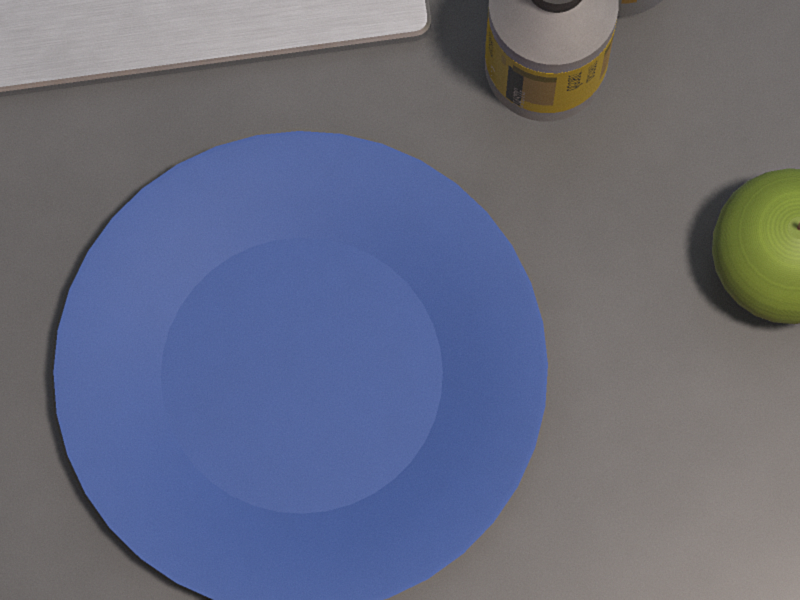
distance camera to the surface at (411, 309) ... 5.0 feet
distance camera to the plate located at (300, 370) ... 5.0 feet
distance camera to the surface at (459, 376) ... 5.0 feet
